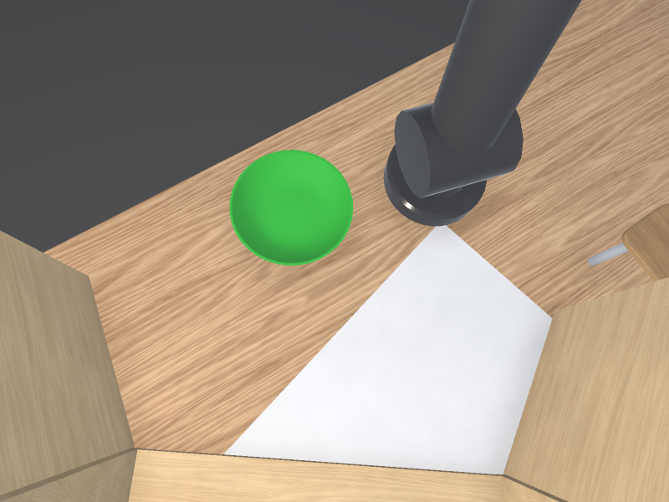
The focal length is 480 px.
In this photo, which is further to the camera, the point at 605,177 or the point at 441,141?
the point at 605,177

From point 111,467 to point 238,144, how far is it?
107.2 cm

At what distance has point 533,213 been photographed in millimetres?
640

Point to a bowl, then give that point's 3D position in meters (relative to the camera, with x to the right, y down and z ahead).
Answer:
(291, 207), at (-0.055, -0.055, 0.615)

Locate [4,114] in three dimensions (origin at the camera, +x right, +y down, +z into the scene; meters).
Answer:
(-0.940, -0.390, 1.365)

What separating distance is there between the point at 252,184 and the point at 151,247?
0.146m

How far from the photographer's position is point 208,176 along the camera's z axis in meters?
0.623

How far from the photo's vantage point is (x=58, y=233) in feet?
4.210

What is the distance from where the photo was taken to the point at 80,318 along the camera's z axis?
0.505 meters

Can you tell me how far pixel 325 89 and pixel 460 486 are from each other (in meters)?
1.204

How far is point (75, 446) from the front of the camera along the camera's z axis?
0.400 metres

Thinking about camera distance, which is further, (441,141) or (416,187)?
(416,187)

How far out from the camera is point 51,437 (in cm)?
36.9

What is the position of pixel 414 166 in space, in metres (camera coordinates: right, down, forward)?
(0.089, -0.094, 0.533)

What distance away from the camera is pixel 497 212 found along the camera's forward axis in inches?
25.08

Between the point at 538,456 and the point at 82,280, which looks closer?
the point at 538,456

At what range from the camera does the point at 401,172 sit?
0.602 metres

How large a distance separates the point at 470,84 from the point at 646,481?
33.0 centimetres
